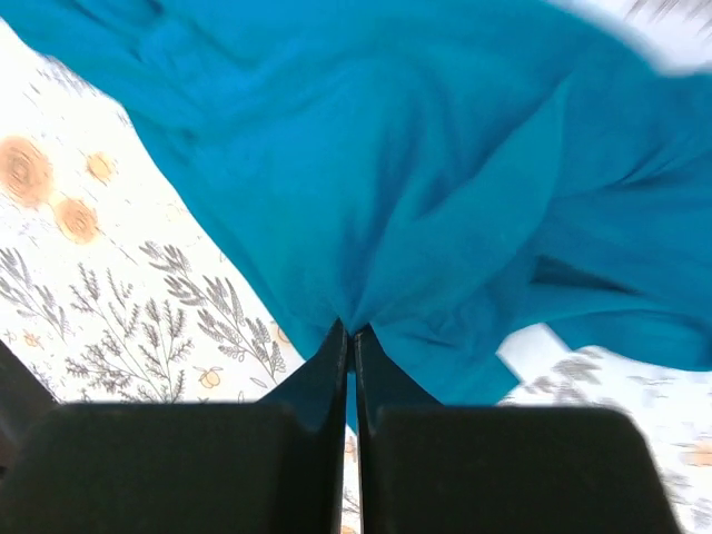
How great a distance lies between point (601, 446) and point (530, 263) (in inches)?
6.60

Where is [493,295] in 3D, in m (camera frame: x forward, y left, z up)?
(0.196, -0.062, -0.011)

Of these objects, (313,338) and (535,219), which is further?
(313,338)

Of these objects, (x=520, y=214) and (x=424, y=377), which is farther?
(x=424, y=377)

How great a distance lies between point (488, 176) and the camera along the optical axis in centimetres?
18.0

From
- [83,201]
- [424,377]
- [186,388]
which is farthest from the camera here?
[186,388]

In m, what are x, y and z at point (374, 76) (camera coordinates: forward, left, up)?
(0.186, -0.008, 0.083)

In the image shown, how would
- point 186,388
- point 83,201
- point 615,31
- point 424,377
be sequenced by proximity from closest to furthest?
point 615,31
point 424,377
point 83,201
point 186,388

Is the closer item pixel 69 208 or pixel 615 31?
pixel 615 31

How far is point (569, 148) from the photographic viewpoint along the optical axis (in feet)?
0.578

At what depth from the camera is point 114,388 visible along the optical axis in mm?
281

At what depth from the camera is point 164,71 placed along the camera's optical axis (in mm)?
194

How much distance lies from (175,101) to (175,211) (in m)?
0.059

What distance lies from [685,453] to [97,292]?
0.329 metres

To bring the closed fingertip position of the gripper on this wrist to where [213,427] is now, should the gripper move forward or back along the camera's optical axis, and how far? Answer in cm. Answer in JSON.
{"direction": "back", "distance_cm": 11.6}

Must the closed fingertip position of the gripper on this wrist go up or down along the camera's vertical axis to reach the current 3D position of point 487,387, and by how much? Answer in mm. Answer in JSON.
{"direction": "down", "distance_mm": 38}

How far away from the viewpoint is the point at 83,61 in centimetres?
20.5

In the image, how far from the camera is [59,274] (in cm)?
26.3

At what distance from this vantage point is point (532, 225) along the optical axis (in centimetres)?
18.0

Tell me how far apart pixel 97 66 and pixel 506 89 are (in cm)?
18.7

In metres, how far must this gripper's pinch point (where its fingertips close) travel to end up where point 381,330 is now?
0.052

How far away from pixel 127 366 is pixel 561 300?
252mm

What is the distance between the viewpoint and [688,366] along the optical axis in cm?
18.8

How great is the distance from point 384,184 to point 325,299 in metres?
0.061

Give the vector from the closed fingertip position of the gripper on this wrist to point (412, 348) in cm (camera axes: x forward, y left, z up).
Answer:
(5.5, -2.7, -1.7)

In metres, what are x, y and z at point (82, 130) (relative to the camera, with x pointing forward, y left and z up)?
(0.232, 0.147, 0.076)

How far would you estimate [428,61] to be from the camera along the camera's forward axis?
180 mm
